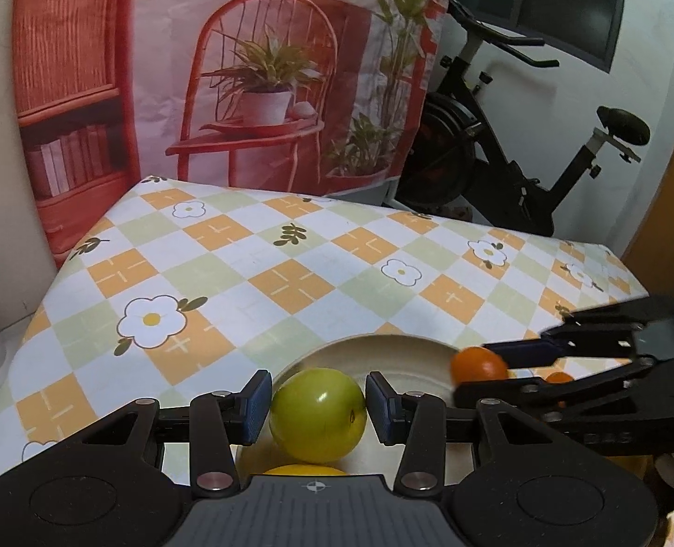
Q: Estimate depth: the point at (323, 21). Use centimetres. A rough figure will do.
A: Roughly 69 centimetres
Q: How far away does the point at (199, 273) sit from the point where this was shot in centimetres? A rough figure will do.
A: Roughly 29 centimetres
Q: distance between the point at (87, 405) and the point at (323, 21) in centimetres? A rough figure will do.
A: Roughly 88 centimetres
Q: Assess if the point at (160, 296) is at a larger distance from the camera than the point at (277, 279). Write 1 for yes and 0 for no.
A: 0
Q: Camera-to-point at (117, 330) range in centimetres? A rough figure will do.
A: Roughly 22 centimetres
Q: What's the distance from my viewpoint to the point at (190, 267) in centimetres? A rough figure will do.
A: Roughly 30 centimetres
